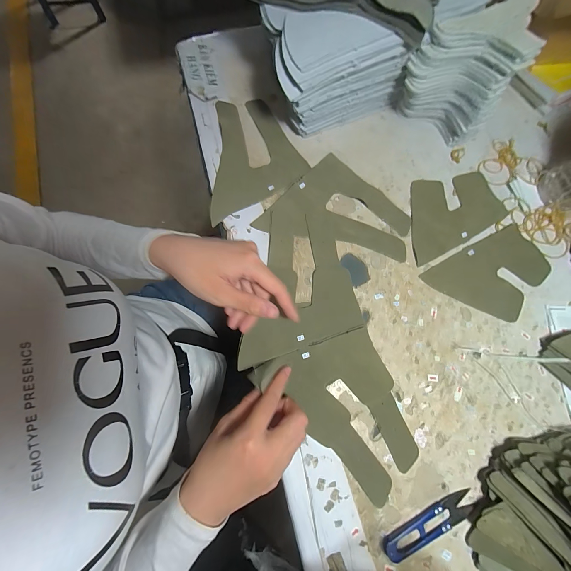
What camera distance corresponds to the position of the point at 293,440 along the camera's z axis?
23.7 centimetres

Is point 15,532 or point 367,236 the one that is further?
point 367,236

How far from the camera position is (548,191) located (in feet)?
1.18

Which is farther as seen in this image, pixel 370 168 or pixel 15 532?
pixel 370 168

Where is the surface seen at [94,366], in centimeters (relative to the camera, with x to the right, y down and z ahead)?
(-13.6, 5.8, 19.1)

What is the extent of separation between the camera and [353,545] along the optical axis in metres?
0.26

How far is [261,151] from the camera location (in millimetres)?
364

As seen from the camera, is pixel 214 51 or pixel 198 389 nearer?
pixel 198 389

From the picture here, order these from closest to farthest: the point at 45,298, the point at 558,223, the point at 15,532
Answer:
the point at 15,532 < the point at 45,298 < the point at 558,223

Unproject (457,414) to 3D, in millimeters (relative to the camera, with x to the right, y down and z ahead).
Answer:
(188, 141, 293)

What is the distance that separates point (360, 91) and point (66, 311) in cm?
38.6

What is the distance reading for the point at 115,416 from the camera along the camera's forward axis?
193mm

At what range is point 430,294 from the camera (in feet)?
1.07

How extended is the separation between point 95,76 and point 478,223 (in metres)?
2.09

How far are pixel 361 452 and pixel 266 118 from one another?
1.438 ft

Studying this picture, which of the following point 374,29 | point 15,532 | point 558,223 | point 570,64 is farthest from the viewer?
point 570,64

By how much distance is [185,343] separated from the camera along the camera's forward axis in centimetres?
36.7

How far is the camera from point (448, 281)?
33.1cm

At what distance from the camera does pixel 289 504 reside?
268 mm

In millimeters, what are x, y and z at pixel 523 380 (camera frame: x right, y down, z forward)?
(270, 108, 305)

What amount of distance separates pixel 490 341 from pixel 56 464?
1.338 feet

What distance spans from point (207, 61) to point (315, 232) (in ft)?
1.04

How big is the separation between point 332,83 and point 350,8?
0.226ft
